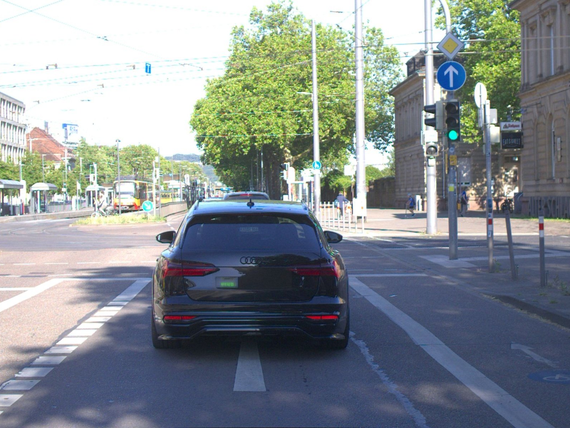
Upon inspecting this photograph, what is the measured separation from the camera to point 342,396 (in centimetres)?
929

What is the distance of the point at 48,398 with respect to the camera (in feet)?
29.8

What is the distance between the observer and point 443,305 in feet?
52.8

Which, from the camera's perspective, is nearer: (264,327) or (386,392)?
(386,392)

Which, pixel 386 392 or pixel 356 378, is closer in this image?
pixel 386 392

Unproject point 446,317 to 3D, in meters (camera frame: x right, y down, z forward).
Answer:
(1.93, 1.23, 14.64)

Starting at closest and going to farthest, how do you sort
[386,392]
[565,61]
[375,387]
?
[386,392] < [375,387] < [565,61]

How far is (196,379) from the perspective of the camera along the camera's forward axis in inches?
397

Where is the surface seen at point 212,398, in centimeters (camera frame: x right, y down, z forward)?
(-54, 137, 909)

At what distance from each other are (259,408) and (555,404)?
2153mm

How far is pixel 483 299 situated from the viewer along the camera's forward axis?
675 inches

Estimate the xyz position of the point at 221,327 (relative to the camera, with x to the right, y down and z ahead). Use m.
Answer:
(-0.54, 0.97, 10.44)

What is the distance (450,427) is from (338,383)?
6.27 feet

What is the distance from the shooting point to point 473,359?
11207mm

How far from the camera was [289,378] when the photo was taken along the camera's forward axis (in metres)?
10.2

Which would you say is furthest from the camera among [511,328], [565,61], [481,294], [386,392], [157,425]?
[565,61]

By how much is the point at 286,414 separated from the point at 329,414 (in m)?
0.32

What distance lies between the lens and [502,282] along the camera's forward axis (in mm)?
19375

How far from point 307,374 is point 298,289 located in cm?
74

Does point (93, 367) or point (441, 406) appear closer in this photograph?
point (441, 406)

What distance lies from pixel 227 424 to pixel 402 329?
5.69 meters

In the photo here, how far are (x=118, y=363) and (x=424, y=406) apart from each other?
3179 millimetres

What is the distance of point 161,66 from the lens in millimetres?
38241
